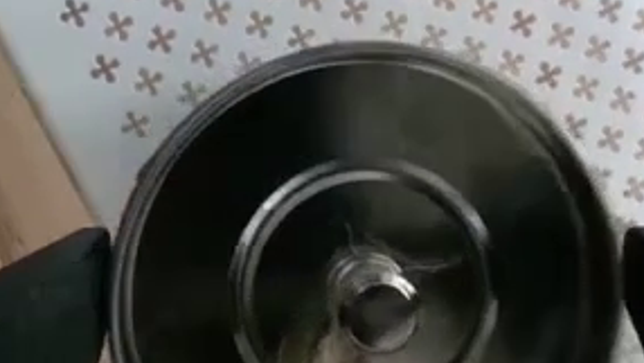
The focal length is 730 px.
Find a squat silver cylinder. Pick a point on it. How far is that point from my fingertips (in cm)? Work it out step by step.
Where the fingertips would meet: pixel (385, 254), depth ≈ 10.9 cm
Squat silver cylinder: pixel (368, 197), depth ≈ 10.8 cm
Forward = object depth - fingertip depth = 10.8 - 10.9 = -0.1 cm
Right of the fingertips ≈ -0.3 cm
Down from the fingertips ≈ -0.9 cm
Total distance = sqrt(forward^2 + right^2 + down^2) = sqrt((-0.1)^2 + (-0.3)^2 + (-0.9)^2) = 1.0 cm
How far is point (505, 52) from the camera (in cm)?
19.9
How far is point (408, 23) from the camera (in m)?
0.196
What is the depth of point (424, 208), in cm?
10.9
